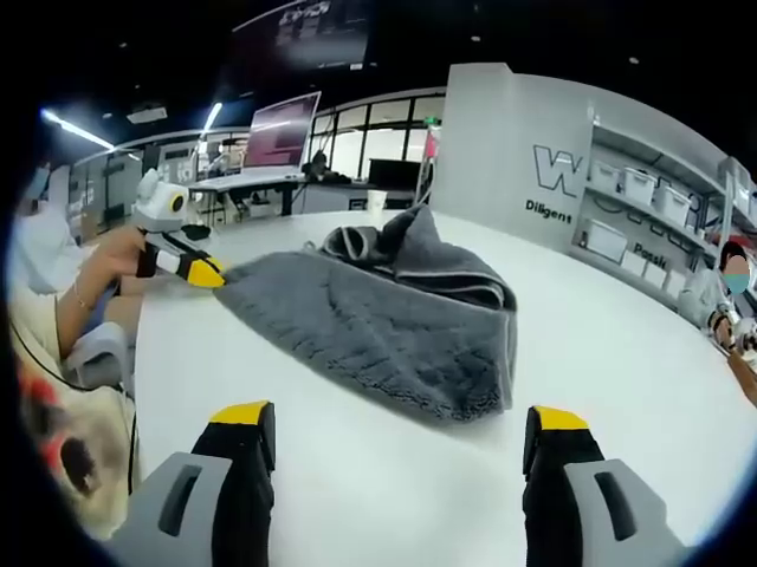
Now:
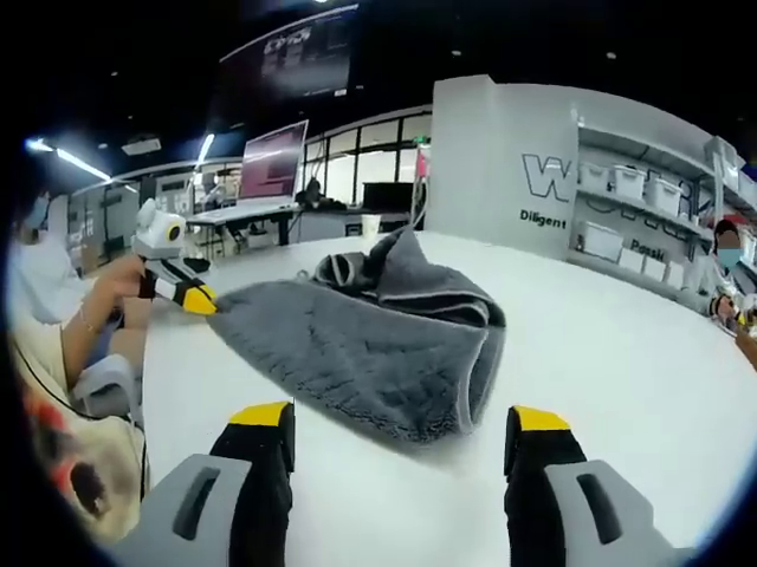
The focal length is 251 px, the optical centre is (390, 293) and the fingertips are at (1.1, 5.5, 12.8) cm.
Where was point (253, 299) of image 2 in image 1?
[263, 270]
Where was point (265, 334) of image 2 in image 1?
[281, 308]
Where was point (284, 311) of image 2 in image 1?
[297, 283]
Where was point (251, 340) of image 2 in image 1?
[267, 313]
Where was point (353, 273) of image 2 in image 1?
[367, 247]
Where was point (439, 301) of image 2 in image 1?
[456, 281]
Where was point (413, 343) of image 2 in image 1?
[435, 321]
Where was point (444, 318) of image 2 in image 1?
[459, 298]
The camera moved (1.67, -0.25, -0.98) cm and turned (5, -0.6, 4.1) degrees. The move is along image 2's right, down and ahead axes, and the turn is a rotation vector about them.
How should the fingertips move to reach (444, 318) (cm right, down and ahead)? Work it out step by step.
In image 1: (459, 298)
Lens distortion: too large to triangulate
Depth: about 29.4 cm
Right of the camera = (x - centre x) * depth / focal length = (444 - 390) * 29.4 / 251 = 6.3 cm
Down from the camera = (y - centre y) * depth / focal length = (318 - 293) * 29.4 / 251 = 2.9 cm
Offset = (right, down, depth) - fingertips = (6.3, 2.9, 29.4) - (1.1, 5.5, 12.8) = (5.2, -2.6, 16.6) cm
Would closing now pinch that exact spot? no
